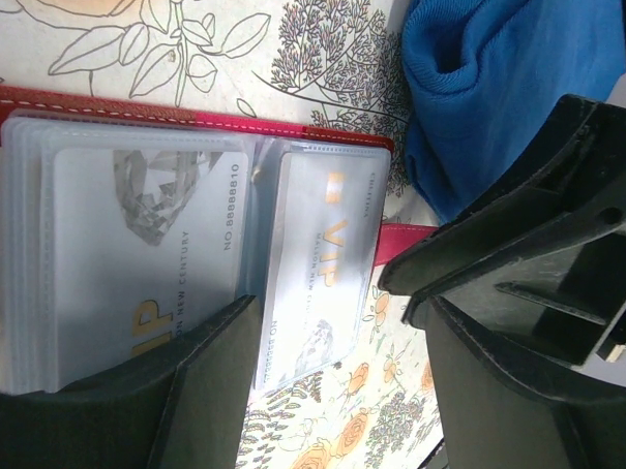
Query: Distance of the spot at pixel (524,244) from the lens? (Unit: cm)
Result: Roughly 15.6 centimeters from the viewpoint.
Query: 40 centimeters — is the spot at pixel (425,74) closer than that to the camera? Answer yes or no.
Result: yes
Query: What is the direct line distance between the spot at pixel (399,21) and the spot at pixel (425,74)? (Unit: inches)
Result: Close to 1.2 inches.
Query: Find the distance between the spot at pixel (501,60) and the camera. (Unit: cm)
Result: 19.2 centimeters.
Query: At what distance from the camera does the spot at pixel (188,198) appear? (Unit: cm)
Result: Around 11.7 centimeters.
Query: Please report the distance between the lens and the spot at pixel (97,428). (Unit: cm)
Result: 5.5 centimeters, roughly.
